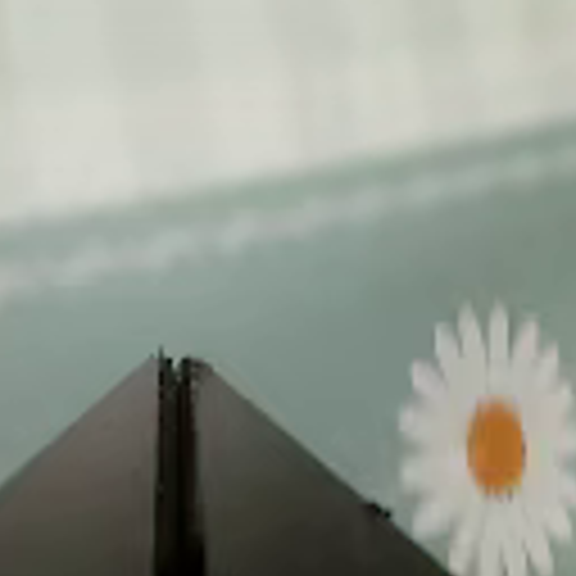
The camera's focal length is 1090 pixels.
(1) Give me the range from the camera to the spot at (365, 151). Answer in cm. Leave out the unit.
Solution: 47.2
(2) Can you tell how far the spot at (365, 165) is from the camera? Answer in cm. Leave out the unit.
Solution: 47.2
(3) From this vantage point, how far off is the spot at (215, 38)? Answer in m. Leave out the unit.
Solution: 0.423
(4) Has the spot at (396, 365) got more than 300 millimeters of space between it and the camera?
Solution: yes
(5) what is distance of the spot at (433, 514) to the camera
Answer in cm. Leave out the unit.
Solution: 48.6
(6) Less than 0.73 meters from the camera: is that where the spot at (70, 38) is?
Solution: yes
